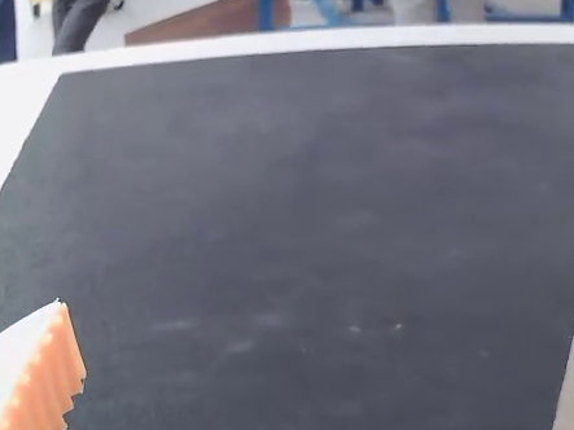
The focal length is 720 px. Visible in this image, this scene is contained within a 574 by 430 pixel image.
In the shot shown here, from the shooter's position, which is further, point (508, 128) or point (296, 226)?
point (508, 128)

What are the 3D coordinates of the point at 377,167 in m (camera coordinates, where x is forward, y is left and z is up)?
(0.633, -0.080, 0.042)

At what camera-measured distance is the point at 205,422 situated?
14.48 inches

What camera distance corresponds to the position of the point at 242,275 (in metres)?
0.492

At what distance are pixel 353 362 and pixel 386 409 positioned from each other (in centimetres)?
4.5

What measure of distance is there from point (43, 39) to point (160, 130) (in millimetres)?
3215

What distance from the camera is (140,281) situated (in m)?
0.488

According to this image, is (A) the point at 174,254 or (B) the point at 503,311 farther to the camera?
(A) the point at 174,254

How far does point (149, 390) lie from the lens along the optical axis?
391 millimetres

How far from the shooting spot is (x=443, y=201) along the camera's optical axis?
57.4 cm

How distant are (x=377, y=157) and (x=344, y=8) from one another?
119.12 inches

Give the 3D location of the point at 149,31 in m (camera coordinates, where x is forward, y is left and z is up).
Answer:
(2.415, 0.496, 0.643)

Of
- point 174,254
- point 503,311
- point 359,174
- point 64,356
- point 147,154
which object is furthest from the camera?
point 147,154

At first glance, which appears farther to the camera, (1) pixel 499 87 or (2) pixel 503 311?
(1) pixel 499 87

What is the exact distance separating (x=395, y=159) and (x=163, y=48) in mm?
503

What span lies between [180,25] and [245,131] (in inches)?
76.03

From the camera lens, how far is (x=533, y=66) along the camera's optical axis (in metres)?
0.890

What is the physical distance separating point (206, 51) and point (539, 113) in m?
0.475

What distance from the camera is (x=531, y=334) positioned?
1.372ft

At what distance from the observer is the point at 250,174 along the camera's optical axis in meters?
0.631

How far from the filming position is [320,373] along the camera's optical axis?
40.0cm

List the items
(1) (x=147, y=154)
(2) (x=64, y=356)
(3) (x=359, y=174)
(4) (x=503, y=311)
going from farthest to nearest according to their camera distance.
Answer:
(1) (x=147, y=154) > (3) (x=359, y=174) > (4) (x=503, y=311) > (2) (x=64, y=356)

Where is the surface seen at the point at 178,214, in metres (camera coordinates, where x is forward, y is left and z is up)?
(0.571, 0.088, 0.000)
